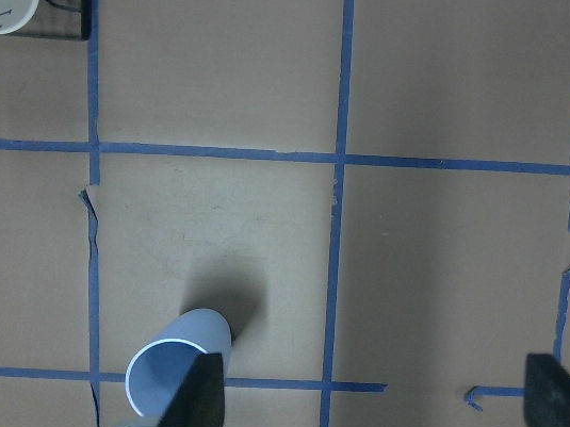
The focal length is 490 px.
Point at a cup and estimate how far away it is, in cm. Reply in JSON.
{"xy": [157, 370], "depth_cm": 44.3}
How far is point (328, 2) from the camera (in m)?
0.469
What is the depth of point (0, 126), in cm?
47.6
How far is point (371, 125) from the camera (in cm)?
48.4
